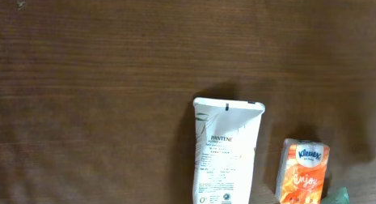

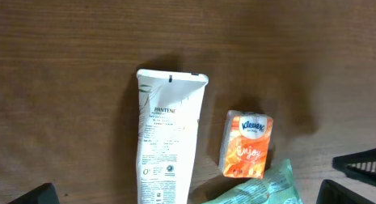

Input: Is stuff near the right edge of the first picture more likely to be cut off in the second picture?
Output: No.
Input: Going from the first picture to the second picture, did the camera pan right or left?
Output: Right.
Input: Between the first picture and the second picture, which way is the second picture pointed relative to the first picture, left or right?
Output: Right.
